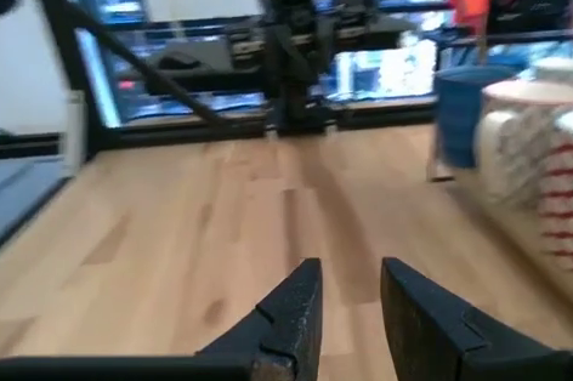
Vertically, in the tool's frame, how far is it from the tool tip's line to the blue mug at [459, 81]?
Up 3.3 cm.
Relative to my gripper, is the cream mug at [523, 102] on the left or the right?
Right.
How far is the cream mug at [523, 102] displaced vertically from the end effector's aim, in the end effector frame?
Up 2.2 cm.
How far to go forward till I'm level with the blue mug at [459, 81]?
About 33.3 cm.
